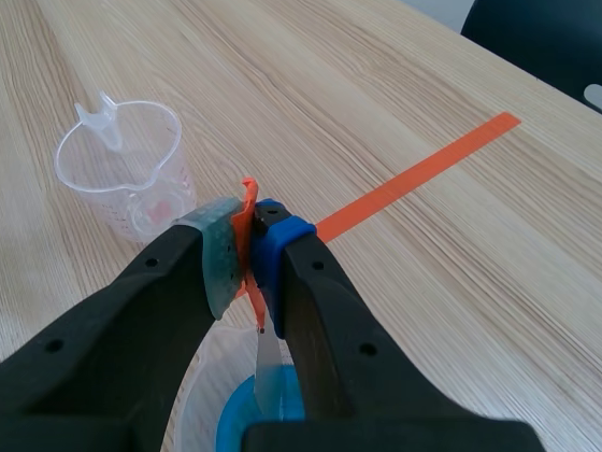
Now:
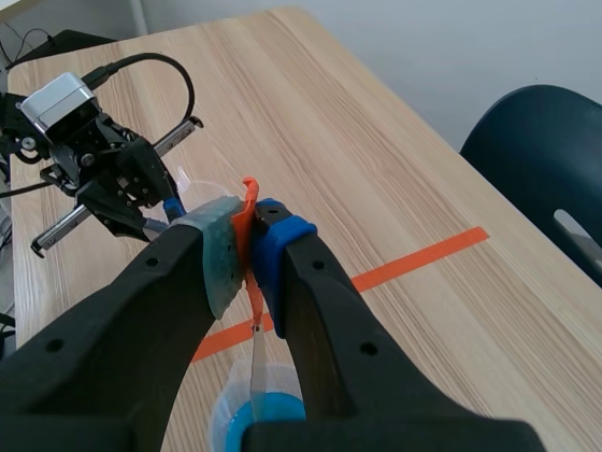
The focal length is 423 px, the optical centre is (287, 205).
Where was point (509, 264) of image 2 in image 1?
[554, 150]
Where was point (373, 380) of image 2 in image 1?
on the gripper
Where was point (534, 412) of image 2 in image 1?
out of view
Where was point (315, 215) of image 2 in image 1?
[295, 133]
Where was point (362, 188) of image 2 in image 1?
[350, 93]
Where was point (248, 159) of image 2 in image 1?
[201, 84]
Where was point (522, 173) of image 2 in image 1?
[540, 51]
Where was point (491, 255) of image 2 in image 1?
[529, 143]
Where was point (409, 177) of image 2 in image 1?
[405, 70]
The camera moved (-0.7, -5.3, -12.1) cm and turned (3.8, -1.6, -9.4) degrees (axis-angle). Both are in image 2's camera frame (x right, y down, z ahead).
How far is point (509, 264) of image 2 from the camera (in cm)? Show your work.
Match in image 1: (554, 150)
Lens distortion: small
Corrected for the turn = (554, 150) rotated by (-3.8, 1.6, 9.4) degrees = (573, 223)
Disparity in x = 573 - 509 = 64 px
Pixels from centre = 573 - 287 = 286 px
Depth = (focal length * move right - pixels from centre * move ahead) / disparity = (423 * (-0.7) - 286 * (-12.1)) / 64 = (-296.1 - (-3460.6)) / 64 = 3164.5 / 64 = 49.4 cm
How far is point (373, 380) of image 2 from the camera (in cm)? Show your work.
Match in image 1: it moves with the camera, so can't triangulate
Depth by eye ≈ 6.0 cm
